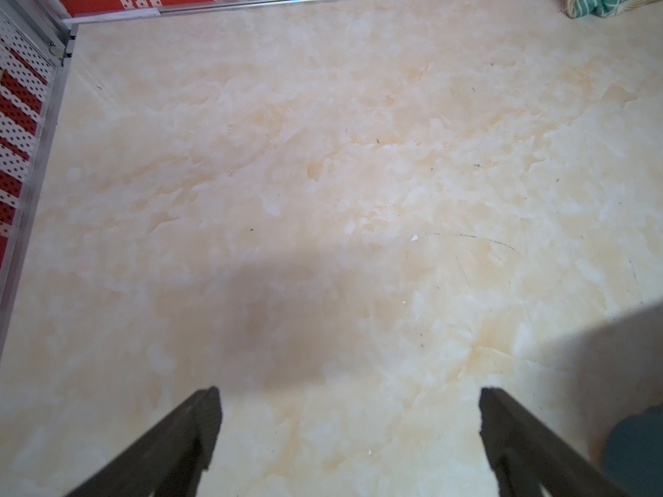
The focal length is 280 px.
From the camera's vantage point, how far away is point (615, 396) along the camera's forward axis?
0.19 meters

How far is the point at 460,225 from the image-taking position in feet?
0.79

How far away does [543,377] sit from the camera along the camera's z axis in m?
0.20

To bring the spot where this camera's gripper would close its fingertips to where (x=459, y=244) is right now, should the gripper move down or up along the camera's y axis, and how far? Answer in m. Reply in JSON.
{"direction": "up", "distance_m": 0.053}

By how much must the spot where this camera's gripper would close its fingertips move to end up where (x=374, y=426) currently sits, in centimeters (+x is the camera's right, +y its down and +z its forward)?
(2.5, 6.5, 9.5)

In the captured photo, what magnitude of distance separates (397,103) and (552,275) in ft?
0.69

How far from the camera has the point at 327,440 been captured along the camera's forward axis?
189mm

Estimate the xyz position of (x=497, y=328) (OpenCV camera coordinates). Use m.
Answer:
(0.129, 0.058, 0.211)

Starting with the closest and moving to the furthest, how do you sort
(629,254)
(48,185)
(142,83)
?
(629,254) → (48,185) → (142,83)

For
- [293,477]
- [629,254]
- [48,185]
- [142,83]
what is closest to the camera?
[293,477]

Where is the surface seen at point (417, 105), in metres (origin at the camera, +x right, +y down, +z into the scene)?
(0.092, -0.142, 0.288)

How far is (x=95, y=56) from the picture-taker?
12.55 inches

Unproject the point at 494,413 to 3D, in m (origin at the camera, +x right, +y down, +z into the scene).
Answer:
(0.051, 0.048, 0.085)

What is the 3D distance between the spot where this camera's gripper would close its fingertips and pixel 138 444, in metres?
0.06

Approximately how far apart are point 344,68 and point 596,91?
0.930 ft

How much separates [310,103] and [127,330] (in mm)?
249

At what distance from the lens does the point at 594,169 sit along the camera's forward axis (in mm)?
259

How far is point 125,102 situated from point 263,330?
0.27 meters

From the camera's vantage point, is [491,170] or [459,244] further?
[491,170]

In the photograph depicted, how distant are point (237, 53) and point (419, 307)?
12.65 inches

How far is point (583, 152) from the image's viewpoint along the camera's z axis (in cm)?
26.6

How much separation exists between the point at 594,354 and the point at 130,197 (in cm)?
39.9

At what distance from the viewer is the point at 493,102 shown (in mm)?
289

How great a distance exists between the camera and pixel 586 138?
27.2 cm

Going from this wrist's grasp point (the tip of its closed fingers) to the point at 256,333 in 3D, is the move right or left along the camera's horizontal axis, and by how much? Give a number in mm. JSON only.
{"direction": "left", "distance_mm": 61}

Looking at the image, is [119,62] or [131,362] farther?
[119,62]

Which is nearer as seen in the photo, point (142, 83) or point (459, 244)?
point (459, 244)
